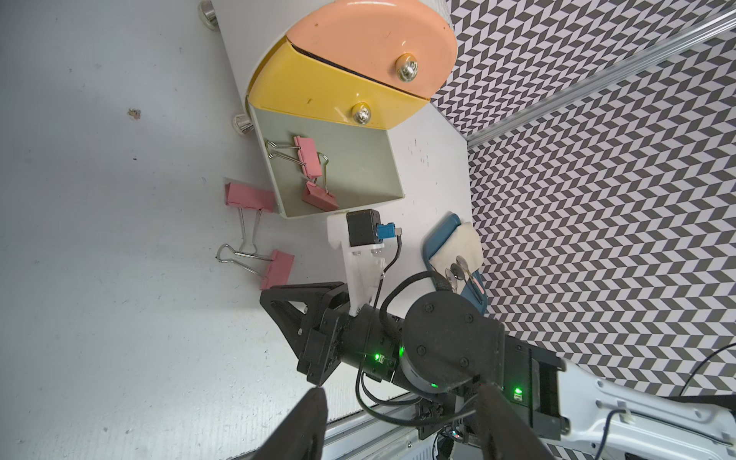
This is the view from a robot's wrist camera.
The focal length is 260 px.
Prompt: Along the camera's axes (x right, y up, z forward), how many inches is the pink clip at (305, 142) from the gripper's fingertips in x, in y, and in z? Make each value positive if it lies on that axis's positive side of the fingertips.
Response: (-4.7, 7.5, 10.8)

